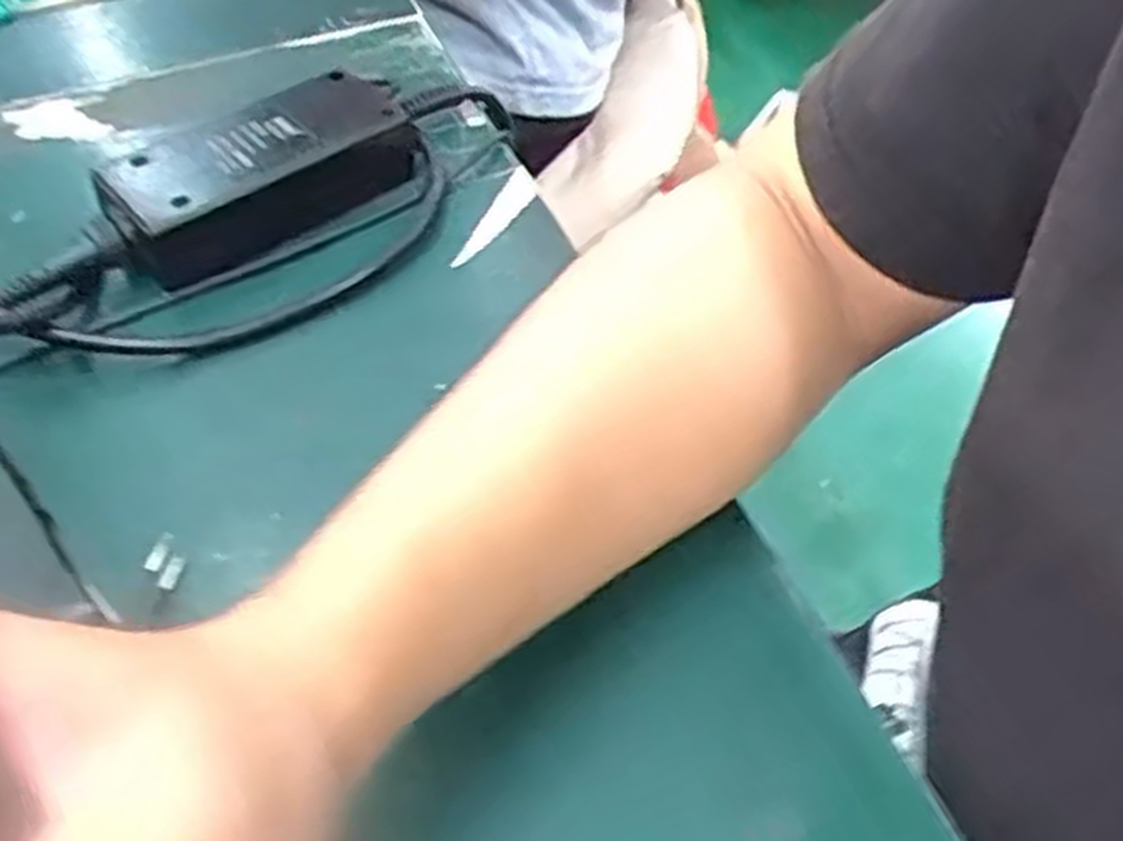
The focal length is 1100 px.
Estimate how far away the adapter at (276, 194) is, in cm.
43.4
